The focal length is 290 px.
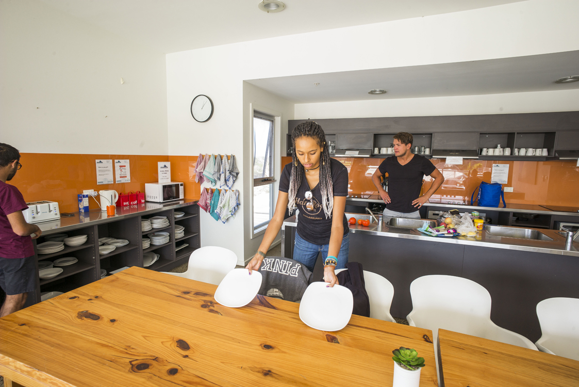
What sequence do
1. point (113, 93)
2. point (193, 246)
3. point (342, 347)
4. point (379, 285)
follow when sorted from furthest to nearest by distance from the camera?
point (193, 246), point (113, 93), point (379, 285), point (342, 347)

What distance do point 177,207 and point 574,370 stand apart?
3632mm

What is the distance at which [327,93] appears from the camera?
446cm

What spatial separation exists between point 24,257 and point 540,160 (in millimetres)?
5813

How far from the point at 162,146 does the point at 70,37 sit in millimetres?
1560

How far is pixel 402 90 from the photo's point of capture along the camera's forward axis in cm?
414

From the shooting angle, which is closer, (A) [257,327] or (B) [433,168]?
(A) [257,327]

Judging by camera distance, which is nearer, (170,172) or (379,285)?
(379,285)

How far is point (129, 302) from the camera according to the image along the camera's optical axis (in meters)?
1.42

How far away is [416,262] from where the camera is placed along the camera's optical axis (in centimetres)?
260

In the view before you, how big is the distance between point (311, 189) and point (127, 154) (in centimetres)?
279

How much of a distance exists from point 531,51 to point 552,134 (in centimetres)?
202

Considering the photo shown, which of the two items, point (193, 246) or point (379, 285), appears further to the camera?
point (193, 246)

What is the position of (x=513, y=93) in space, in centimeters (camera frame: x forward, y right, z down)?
(423, 326, -145)

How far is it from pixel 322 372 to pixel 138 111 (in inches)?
151

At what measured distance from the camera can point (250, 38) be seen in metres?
3.49

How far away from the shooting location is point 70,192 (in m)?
3.02

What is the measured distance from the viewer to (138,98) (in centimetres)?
374

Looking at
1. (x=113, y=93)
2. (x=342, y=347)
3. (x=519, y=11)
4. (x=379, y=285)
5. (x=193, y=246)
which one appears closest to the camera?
(x=342, y=347)

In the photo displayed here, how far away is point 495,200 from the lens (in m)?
4.16

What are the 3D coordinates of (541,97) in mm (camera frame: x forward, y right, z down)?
(4109, 3561, -1358)

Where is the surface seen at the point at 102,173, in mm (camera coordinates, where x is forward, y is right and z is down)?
(3340, -2142, -228)

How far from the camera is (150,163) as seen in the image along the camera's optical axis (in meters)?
3.96
